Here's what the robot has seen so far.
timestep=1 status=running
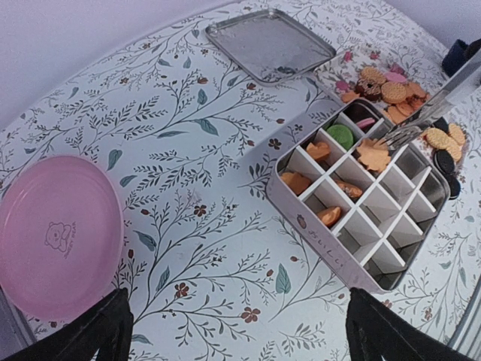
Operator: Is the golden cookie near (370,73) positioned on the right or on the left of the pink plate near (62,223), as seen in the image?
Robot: Right
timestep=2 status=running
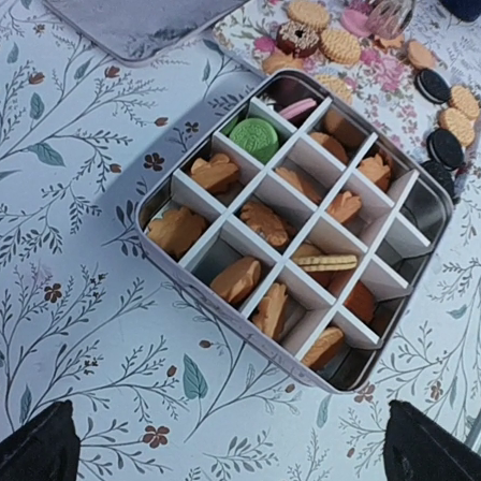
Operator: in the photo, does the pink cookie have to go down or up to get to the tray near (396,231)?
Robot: Down
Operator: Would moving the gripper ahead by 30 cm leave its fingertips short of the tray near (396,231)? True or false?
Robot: False
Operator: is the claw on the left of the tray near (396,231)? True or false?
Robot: True
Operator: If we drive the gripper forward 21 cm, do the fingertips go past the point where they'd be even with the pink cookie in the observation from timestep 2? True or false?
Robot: False
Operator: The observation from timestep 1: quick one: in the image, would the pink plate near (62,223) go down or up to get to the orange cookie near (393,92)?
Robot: Up
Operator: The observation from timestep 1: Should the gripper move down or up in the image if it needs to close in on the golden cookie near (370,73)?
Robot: Up
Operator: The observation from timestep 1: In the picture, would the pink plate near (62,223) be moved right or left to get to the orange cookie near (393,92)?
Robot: Right
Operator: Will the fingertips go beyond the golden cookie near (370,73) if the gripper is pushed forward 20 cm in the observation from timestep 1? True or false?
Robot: False
